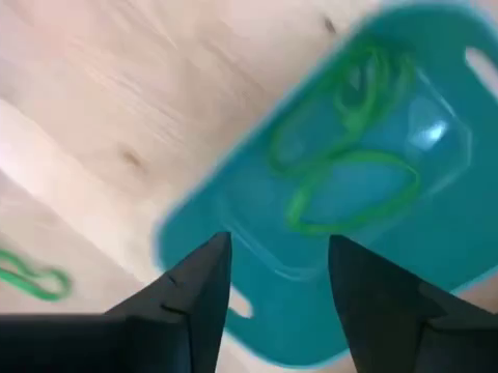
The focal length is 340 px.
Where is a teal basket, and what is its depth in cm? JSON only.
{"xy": [465, 181], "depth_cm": 16.2}
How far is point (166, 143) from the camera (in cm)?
19.4
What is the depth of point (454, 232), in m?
0.151
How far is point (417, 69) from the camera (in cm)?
15.3
